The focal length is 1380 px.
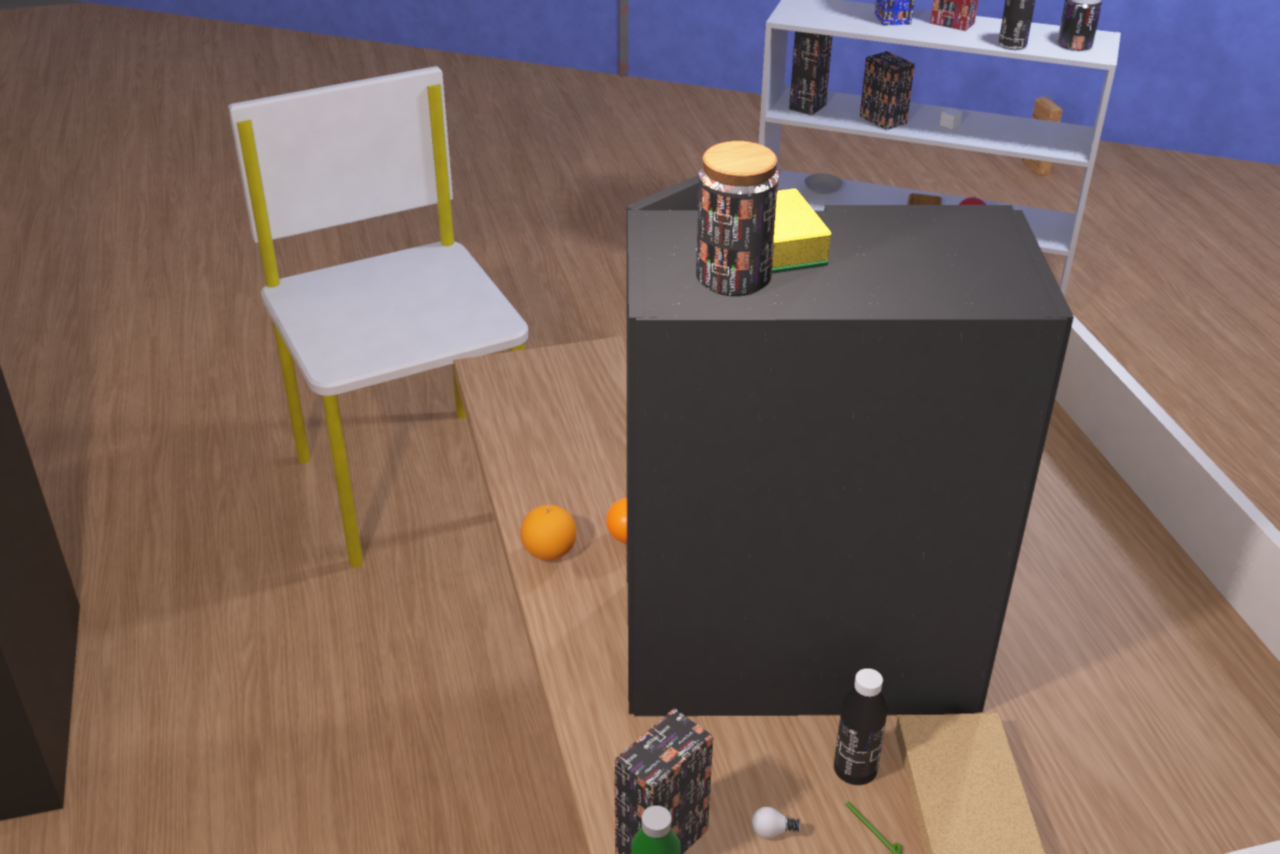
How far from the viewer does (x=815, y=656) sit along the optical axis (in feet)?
5.499

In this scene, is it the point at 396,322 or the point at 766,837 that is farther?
the point at 396,322

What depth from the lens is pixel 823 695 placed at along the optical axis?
67.64 inches

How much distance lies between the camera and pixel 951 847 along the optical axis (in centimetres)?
154.7

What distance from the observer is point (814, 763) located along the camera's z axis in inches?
66.15

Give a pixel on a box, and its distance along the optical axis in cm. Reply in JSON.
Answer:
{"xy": [665, 780], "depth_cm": 145.8}

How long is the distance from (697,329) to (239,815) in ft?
4.665

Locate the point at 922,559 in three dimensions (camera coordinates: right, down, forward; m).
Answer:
(0.323, 0.151, 1.582)

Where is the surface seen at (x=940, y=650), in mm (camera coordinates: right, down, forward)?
(363, 270, 1672)

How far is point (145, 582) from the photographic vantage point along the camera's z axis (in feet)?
9.170

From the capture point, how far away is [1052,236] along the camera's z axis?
11.289ft

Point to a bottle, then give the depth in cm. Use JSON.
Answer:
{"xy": [861, 730], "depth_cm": 159.6}

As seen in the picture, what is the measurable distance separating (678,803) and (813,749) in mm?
256

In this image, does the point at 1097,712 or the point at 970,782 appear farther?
the point at 1097,712

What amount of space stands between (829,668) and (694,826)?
10.31 inches

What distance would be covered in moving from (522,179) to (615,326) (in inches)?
34.27

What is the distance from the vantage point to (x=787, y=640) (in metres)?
1.659

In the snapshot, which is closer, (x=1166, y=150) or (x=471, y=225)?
(x=471, y=225)

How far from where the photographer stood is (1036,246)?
1504mm
